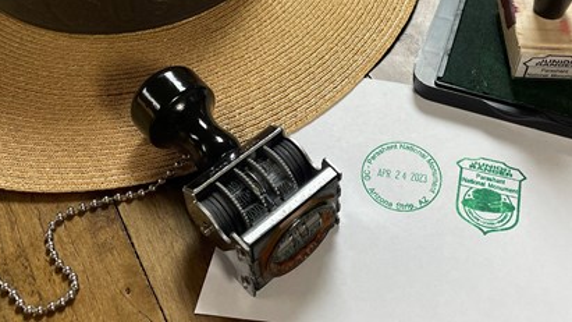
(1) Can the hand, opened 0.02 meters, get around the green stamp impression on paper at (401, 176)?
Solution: No.
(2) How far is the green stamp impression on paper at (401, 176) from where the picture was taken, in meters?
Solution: 0.460 meters.
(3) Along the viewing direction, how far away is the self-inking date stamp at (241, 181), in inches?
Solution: 16.1 inches.
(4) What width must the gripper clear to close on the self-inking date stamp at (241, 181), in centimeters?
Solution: 5.2 centimeters.
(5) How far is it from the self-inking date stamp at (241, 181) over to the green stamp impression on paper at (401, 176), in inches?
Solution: 3.5 inches.
